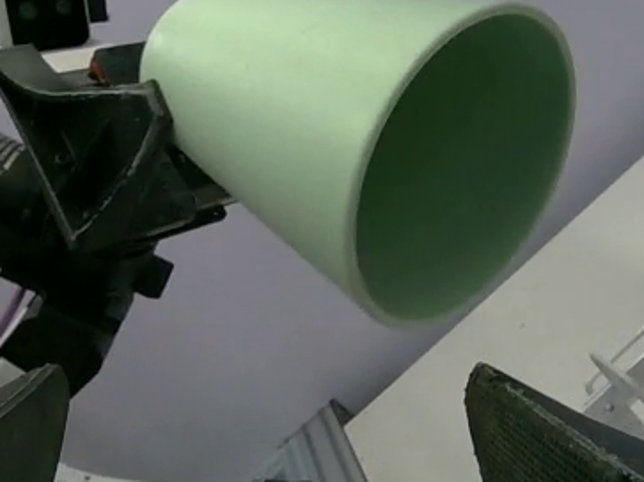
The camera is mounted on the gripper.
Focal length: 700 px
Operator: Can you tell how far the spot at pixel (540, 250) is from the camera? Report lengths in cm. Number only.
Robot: 85.0
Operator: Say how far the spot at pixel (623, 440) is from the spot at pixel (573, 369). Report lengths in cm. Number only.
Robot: 58.8
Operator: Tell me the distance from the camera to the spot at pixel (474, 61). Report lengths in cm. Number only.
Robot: 19.5
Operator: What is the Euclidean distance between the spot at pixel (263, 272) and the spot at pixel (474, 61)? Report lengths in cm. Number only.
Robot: 62.1
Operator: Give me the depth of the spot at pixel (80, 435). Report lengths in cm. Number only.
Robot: 81.4
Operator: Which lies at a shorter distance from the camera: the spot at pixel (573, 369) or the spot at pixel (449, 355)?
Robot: spot at pixel (573, 369)
